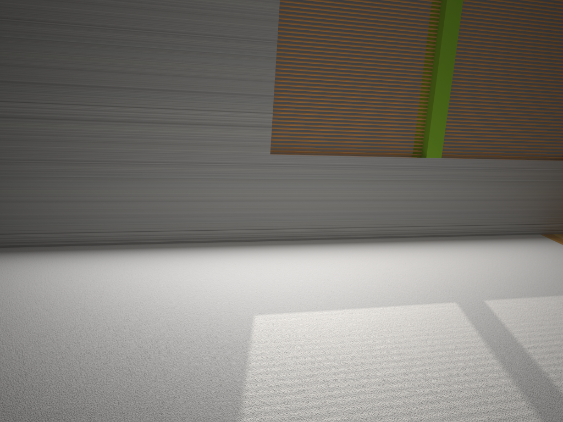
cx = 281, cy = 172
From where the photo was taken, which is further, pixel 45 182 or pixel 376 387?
pixel 45 182

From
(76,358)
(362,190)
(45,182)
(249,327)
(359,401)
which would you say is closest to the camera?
(359,401)

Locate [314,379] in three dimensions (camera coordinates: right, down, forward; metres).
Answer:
(0.14, 0.88, 2.06)

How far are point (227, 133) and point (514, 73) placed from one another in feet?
7.87

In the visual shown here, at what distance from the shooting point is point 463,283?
10.3 feet

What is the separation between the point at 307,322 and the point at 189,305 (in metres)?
0.64

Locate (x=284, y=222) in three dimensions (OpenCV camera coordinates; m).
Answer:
(0.02, 0.38, 3.66)

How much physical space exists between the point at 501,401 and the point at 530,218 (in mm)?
2611

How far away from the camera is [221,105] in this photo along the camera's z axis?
336cm

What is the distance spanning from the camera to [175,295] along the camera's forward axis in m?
2.72

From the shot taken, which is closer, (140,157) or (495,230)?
(140,157)

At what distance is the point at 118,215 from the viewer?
3.35 m

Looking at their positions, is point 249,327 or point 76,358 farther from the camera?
point 249,327

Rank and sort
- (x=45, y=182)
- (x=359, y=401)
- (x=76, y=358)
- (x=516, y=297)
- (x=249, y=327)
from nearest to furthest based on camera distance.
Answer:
(x=359, y=401) < (x=76, y=358) < (x=249, y=327) < (x=516, y=297) < (x=45, y=182)

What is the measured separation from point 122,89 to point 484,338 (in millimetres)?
2589

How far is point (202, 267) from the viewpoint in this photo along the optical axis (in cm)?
312

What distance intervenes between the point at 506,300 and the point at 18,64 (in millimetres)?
3307

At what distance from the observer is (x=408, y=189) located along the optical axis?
12.7ft

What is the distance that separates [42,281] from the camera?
9.10 feet

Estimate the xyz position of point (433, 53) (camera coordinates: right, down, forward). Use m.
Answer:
(1.18, -0.92, 3.76)

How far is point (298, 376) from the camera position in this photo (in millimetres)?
2074

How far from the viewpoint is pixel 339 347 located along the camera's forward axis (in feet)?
7.60

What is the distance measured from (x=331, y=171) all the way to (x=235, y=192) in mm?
747
